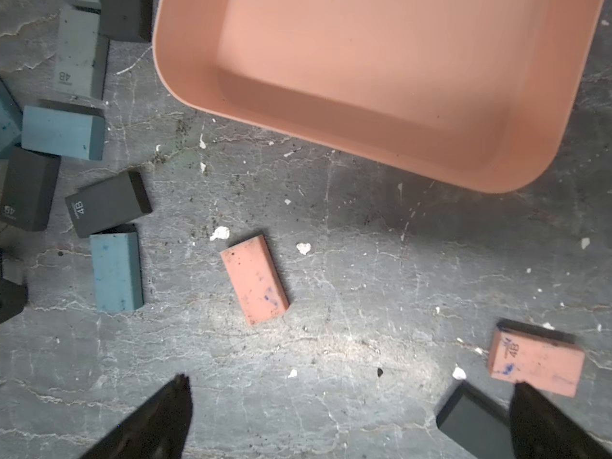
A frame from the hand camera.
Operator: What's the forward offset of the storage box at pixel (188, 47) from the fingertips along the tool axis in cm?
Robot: Looks like 11.8 cm.
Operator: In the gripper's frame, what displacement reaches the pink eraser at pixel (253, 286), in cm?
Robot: The TCP reaches the pink eraser at pixel (253, 286) after a tool-frame translation of 5.9 cm left, 3.1 cm down and 8.6 cm forward.
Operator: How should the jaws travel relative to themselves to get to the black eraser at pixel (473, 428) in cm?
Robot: Estimate: 6.5 cm right, 9.4 cm down and 5.0 cm forward.
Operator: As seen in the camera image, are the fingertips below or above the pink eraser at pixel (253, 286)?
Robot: The fingertips appear below the pink eraser at pixel (253, 286) in the camera image.
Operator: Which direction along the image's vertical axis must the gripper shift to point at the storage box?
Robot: Should be up.
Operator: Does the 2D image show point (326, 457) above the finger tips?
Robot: No.
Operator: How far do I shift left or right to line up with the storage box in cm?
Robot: About 8.6 cm left, I think.
